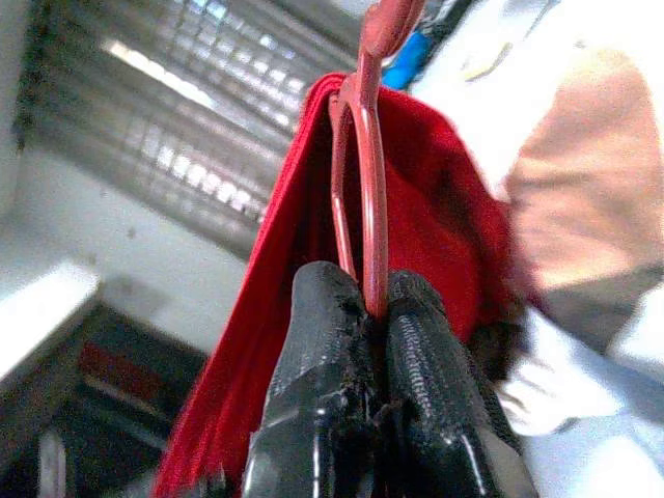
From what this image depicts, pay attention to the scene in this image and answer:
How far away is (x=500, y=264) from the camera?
0.721ft

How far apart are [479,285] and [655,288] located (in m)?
0.087

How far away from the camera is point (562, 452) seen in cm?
19.5

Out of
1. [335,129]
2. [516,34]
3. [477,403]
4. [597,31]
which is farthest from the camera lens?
[516,34]

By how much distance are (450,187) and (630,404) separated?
0.123 meters

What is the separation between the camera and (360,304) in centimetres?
7.6

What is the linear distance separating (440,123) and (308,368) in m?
0.184

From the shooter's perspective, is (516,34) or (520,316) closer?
(520,316)

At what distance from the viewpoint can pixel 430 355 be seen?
0.066 meters

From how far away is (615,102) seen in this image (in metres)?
0.178

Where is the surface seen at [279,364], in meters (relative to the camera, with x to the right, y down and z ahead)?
(-0.008, 0.018, 0.065)

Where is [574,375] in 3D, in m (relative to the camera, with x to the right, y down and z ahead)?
(0.121, 0.063, 0.208)

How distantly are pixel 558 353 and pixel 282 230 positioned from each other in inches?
6.41

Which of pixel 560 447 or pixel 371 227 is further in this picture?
pixel 560 447

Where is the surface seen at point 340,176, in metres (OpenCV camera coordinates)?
(0.003, -0.022, 0.135)

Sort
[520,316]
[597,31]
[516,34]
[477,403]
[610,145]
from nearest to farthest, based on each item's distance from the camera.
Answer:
[477,403]
[610,145]
[520,316]
[597,31]
[516,34]

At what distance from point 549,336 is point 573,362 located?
0.073 ft

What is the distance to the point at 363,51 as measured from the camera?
86 mm

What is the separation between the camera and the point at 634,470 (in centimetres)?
16.8

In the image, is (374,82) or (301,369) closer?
(301,369)

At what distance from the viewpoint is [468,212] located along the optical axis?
216 millimetres

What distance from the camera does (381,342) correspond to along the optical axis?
0.253ft

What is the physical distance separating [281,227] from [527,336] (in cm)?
16.9
